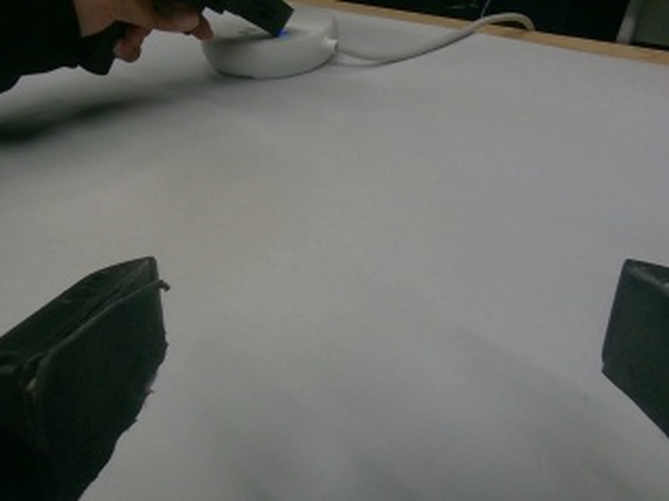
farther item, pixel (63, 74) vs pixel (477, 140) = pixel (63, 74)
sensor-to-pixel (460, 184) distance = 249 mm
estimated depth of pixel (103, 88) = 372 mm
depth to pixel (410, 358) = 168 mm
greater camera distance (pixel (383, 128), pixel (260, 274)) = pixel (383, 128)
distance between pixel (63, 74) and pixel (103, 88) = 61 mm
